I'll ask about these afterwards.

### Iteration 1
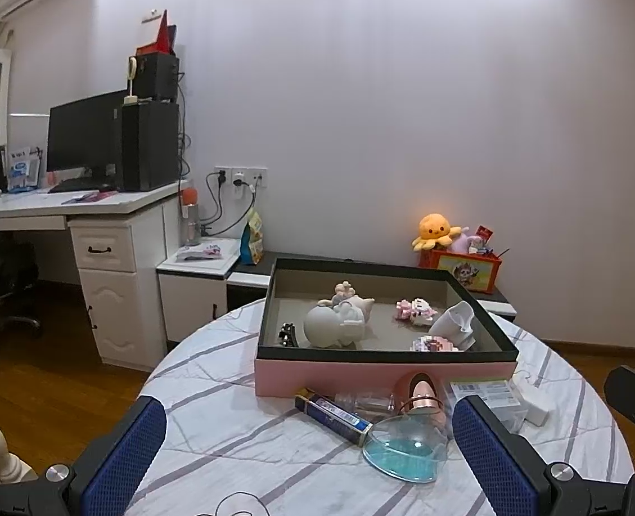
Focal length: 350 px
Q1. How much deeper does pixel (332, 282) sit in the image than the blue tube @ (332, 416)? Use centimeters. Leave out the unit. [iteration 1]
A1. 24.9

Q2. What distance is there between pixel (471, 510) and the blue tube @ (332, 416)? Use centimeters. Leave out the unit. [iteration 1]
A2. 15.0


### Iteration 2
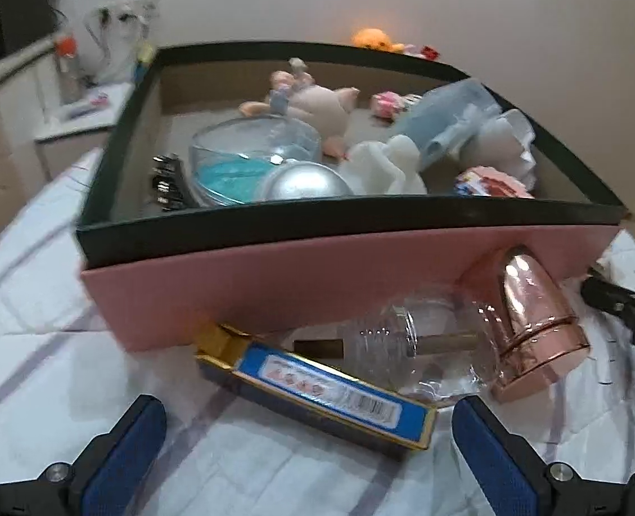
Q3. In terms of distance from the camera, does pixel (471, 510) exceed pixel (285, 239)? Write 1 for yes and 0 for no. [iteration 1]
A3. 0

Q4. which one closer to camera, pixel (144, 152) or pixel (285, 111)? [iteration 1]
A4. pixel (144, 152)

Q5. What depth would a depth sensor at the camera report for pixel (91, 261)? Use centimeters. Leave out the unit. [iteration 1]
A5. 112.3

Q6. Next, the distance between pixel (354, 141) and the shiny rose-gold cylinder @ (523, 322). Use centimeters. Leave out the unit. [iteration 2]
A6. 17.8

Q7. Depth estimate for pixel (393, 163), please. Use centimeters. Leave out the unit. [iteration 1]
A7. 147.2

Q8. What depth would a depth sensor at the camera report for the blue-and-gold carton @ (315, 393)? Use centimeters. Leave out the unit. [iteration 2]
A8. 9.9

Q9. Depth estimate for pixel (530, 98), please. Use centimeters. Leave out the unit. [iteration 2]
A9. 137.6

